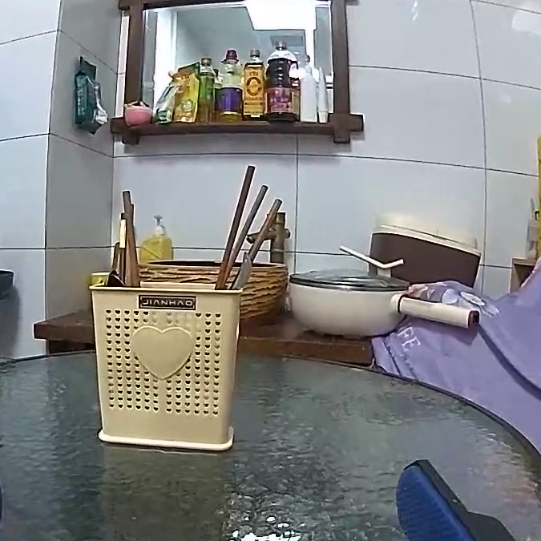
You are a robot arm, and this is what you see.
If I poke the holder at <165, 341> on its right side, will it slide toward the centre of the photo?
a. yes b. no
Answer: b.
Which side, right or left, should the arm veer to avoid clipping the holder at <165, 341>?
a. right b. left
Answer: a.
